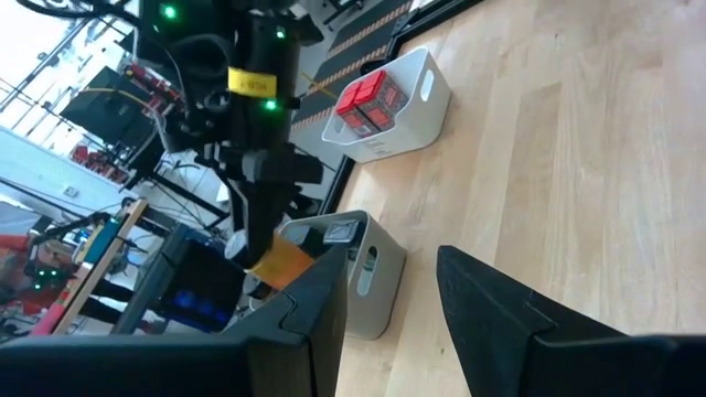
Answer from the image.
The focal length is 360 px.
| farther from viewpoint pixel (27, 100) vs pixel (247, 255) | pixel (27, 100) |
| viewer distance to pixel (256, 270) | 338mm |
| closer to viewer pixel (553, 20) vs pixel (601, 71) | pixel (601, 71) |
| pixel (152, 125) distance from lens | 2975mm |
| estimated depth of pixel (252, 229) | 317mm |
